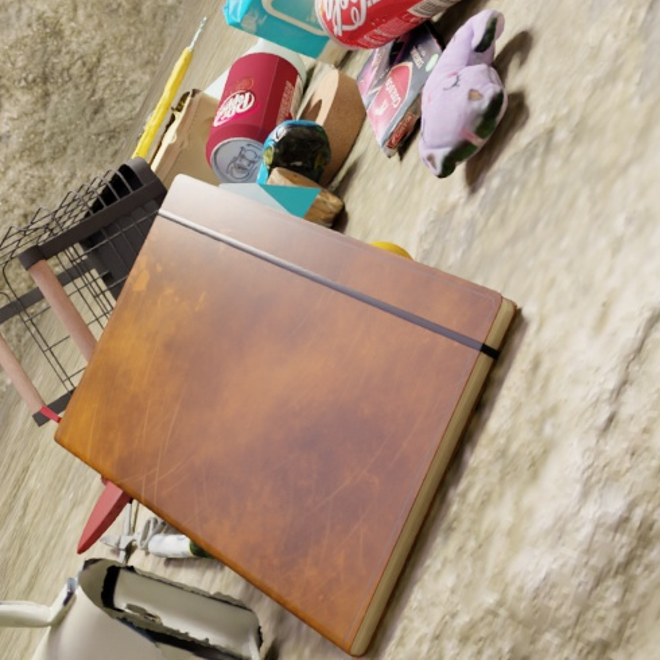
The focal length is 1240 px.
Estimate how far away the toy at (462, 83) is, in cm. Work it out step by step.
Edges: (469, 17), (458, 165)
Actual size ≈ 8.1 cm
Size in pixels = √((469 − 458)² + (165 − 17)²) = 148 px
Depth = focal length × actual size ÷ size in pixels = 1240 × 8.1 ÷ 148 = 67.9 cm
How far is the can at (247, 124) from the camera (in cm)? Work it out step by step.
Edges: (272, 52), (232, 183)
Actual size ≈ 10.8 cm
Size in pixels = √((272 − 232)² + (183 − 52)²) = 137 px
Depth = focal length × actual size ÷ size in pixels = 1240 × 10.8 ÷ 137 = 97.8 cm
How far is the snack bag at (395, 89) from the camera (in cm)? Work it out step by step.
Edges: (429, 23), (386, 156)
Actual size ≈ 9.5 cm
Size in pixels = √((429 − 386)² + (156 − 23)²) = 140 px
Depth = focal length × actual size ÷ size in pixels = 1240 × 9.5 ÷ 140 = 84.1 cm
